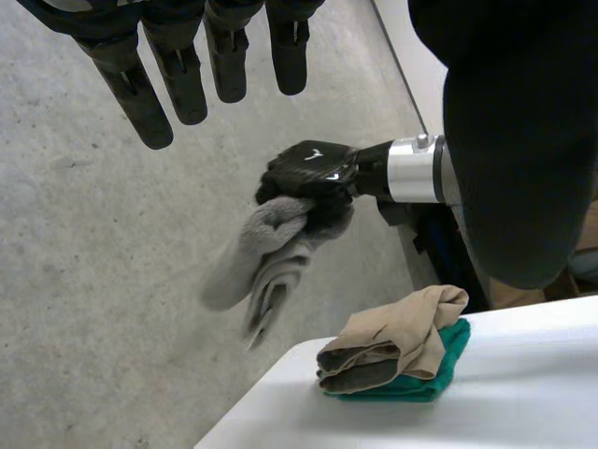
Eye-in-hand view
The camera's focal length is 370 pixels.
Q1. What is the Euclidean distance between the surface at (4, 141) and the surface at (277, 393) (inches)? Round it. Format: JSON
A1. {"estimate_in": 26}

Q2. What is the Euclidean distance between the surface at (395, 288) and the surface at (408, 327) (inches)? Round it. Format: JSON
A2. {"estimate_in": 41}

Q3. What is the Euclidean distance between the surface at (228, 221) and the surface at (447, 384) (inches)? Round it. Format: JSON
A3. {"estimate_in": 24}

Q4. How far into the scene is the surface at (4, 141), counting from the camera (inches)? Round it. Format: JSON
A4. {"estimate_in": 23}

